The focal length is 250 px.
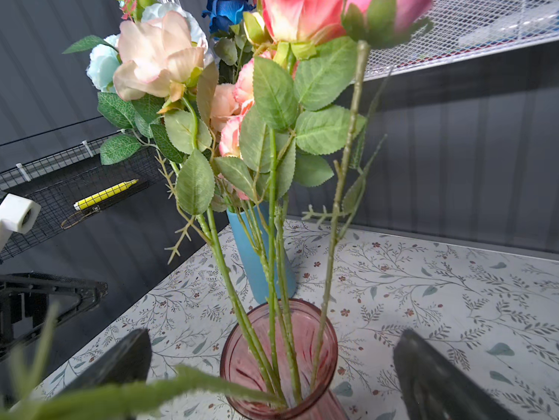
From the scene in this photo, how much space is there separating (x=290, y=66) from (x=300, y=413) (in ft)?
0.734

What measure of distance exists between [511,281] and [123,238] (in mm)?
856

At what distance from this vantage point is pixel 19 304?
0.220 metres

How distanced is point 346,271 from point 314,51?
0.473 meters

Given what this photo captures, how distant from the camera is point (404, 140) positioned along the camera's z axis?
540 millimetres

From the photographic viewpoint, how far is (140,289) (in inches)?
28.78

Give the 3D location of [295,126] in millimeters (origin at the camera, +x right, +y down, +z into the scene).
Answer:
(12, -58, 185)

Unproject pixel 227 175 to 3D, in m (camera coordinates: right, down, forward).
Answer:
(-0.048, -0.030, 0.228)

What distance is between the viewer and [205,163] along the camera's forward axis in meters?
0.213

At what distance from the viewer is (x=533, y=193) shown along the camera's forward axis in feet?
1.509

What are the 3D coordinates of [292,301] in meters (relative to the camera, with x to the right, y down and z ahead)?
(0.012, 0.083, 0.248)

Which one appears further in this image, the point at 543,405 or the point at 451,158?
the point at 451,158

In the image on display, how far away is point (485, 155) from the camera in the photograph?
0.472 meters

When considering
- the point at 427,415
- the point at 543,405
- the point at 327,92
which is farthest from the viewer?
the point at 543,405

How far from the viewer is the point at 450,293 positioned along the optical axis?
0.455 meters

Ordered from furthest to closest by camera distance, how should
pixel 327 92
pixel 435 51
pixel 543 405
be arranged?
pixel 435 51 → pixel 543 405 → pixel 327 92

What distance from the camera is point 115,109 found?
0.771 feet

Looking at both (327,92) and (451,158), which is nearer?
(327,92)

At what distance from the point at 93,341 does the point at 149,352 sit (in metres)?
0.667

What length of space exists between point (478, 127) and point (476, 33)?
0.550 ft

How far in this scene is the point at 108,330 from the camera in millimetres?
604

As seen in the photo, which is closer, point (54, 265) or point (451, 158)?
point (451, 158)

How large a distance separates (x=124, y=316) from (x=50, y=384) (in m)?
0.164
